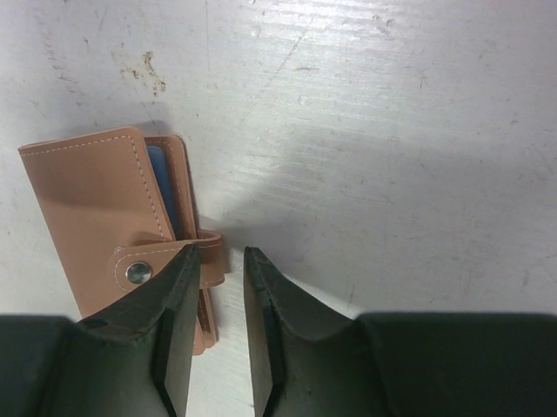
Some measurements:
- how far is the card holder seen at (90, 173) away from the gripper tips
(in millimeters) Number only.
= 62
